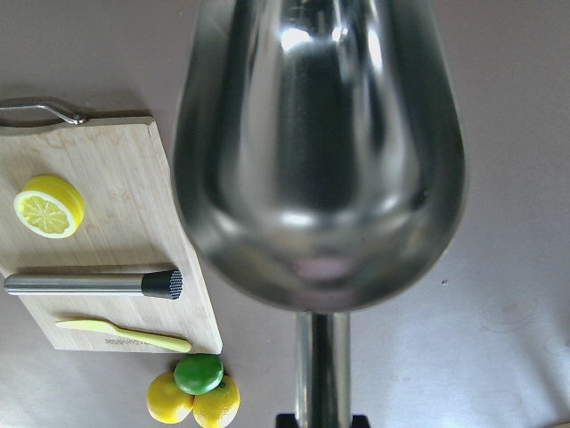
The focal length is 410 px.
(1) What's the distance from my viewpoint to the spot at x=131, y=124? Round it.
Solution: About 35cm from the camera.
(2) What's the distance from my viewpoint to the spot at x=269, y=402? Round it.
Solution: About 63cm from the camera.
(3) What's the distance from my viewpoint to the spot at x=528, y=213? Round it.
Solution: About 39cm from the camera.
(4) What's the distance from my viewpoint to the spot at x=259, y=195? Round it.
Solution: About 15cm from the camera.
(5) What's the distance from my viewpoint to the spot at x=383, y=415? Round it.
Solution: About 62cm from the camera.
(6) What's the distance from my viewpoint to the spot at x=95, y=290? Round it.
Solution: About 45cm from the camera.
